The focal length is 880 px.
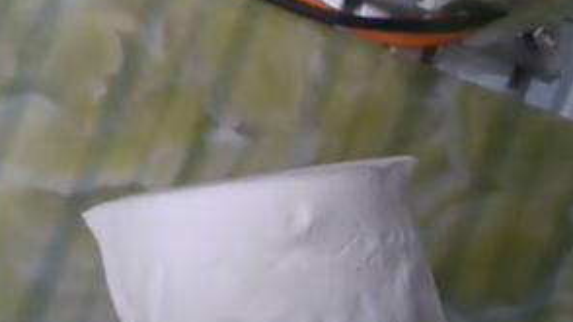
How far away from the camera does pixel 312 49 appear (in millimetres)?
377

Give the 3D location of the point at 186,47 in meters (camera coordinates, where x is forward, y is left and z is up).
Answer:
(0.376, 0.043, 0.048)

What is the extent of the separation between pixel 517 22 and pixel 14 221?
0.22 metres

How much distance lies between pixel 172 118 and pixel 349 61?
0.08 meters

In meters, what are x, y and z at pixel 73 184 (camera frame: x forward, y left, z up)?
(0.378, 0.091, -0.010)

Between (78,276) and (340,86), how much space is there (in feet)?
0.45

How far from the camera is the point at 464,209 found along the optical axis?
37.9 centimetres

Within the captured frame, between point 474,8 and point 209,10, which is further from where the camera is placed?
point 209,10

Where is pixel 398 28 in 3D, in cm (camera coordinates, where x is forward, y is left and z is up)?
(34.9, -4.5, 5.3)

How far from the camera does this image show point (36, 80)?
37.6 centimetres

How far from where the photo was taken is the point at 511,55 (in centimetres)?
37.6

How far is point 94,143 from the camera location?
14.87 inches

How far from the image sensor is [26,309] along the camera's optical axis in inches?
14.98

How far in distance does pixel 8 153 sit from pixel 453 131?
0.625 feet

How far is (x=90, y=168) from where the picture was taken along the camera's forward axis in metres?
0.38

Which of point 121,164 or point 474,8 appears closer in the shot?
point 474,8

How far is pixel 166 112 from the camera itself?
0.38 metres

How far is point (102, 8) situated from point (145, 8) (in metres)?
0.02

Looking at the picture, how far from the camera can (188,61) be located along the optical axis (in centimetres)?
37.6

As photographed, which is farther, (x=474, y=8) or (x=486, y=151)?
(x=486, y=151)
